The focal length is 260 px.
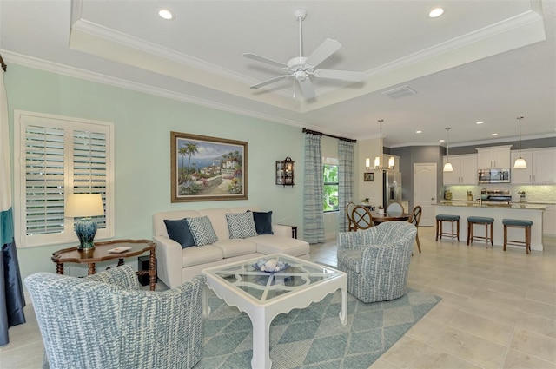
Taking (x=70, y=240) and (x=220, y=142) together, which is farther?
(x=220, y=142)

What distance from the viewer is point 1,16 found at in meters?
2.25

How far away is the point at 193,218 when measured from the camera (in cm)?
388

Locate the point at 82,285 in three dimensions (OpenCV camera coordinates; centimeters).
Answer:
(-105, 55, 142)

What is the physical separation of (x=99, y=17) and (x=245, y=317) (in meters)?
3.41

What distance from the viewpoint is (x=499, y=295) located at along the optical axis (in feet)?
10.7

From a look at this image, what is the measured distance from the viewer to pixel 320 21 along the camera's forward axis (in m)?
2.69

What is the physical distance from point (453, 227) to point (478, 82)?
421cm

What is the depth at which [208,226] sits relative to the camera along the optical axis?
13.0 feet

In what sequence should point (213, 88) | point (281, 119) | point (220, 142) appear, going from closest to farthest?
point (213, 88)
point (220, 142)
point (281, 119)

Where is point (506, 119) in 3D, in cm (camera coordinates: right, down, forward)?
(492, -140, 564)

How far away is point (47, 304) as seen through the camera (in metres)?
1.40

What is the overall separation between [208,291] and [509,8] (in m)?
4.31

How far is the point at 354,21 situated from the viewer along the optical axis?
2688 mm

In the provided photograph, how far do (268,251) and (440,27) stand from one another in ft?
11.3

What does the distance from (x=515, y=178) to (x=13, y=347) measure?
1064cm

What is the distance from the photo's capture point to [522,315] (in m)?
2.78

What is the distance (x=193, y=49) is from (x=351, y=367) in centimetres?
373

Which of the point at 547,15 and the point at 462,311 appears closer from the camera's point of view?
the point at 547,15

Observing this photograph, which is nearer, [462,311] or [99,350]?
[99,350]

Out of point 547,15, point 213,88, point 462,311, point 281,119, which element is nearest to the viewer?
point 547,15

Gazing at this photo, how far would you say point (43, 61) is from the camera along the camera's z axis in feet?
9.80

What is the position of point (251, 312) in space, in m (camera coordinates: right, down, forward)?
(-0.20, 0.96, 1.98)
